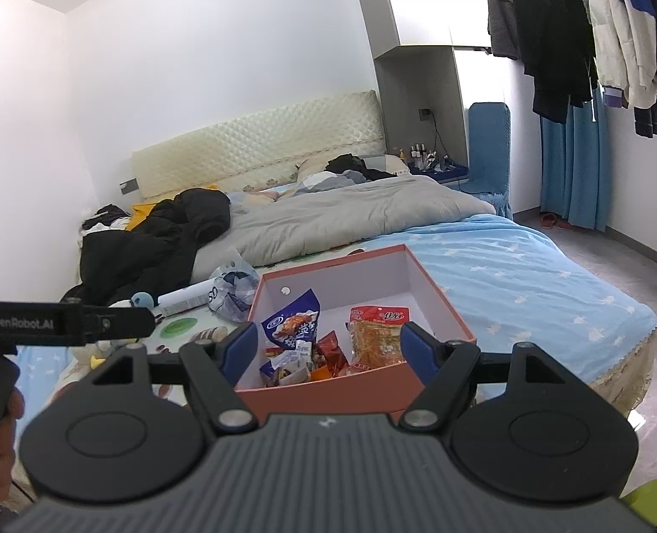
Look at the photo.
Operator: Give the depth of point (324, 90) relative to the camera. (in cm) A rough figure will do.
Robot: 197 centimetres
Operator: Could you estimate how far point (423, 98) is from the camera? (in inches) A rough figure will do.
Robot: 79 inches
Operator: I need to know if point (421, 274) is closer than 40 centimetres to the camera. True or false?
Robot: false
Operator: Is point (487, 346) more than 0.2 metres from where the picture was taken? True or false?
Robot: true
